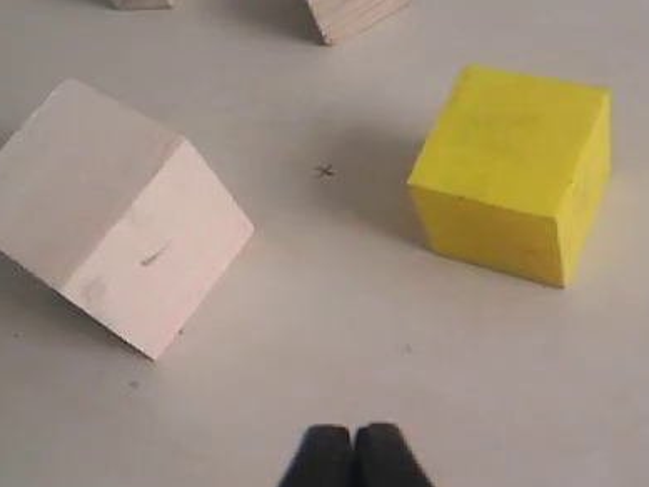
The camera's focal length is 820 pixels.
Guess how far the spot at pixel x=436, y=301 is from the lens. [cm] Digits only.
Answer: 35.7
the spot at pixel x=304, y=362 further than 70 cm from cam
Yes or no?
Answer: no
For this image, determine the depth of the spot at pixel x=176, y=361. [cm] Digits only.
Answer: 38.5
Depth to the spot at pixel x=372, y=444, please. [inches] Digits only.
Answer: 4.2
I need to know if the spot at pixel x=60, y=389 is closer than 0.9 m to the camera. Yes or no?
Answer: yes
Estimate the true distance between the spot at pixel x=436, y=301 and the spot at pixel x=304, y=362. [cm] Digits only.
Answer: 6.4
